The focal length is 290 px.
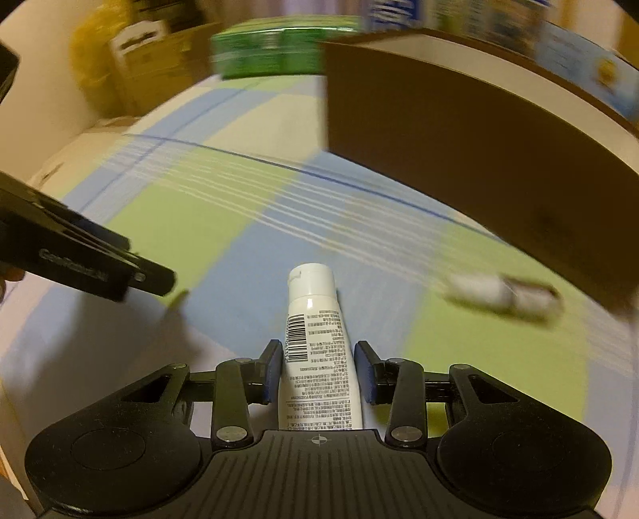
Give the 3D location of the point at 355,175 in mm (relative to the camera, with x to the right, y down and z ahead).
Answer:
(34, -94, 268)

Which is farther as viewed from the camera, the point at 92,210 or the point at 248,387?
the point at 92,210

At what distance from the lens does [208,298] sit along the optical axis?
19.3 centimetres

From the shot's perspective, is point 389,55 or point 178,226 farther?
point 178,226

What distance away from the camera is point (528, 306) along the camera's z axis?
16.2cm

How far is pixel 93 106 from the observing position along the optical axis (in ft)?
3.520

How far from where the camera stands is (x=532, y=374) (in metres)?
0.152

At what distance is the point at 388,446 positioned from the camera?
5.6cm

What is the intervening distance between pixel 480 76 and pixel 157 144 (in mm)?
458

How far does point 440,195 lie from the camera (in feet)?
0.786

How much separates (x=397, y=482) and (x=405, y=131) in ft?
0.785

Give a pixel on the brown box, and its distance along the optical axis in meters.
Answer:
(459, 151), 0.197 meters

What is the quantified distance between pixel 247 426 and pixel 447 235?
21.3cm

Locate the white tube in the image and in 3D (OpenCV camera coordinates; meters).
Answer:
(315, 343), at (-0.002, 0.031, 0.137)

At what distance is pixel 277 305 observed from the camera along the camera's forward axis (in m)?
0.190

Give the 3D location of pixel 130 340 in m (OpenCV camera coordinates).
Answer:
(-0.131, 0.045, 0.175)

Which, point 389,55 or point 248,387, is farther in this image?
point 389,55

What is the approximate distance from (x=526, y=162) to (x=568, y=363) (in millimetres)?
147

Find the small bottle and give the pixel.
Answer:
[503,295]

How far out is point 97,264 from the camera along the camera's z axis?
109 mm
